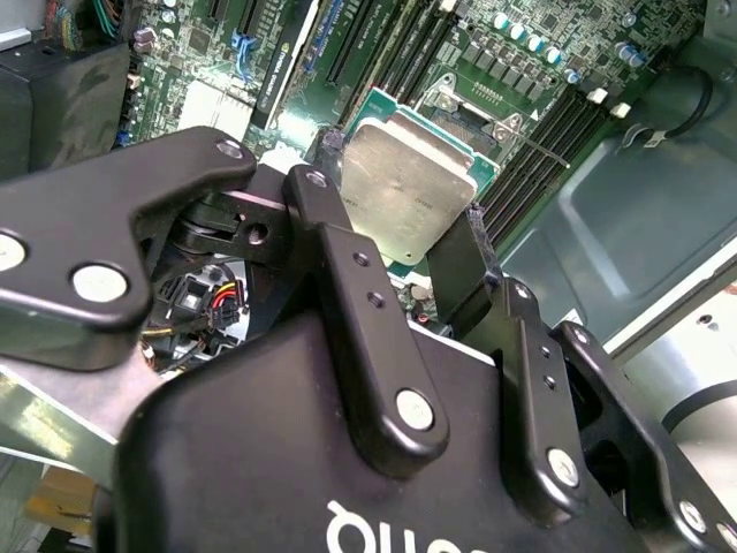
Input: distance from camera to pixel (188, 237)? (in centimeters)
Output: 10.0 cm
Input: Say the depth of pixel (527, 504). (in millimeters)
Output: 71 mm
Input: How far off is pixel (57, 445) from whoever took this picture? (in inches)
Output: 2.4 in
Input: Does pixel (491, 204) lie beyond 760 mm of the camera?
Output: no
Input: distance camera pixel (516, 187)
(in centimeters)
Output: 34.5 cm
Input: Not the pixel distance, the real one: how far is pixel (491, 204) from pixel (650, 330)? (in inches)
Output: 6.2 in
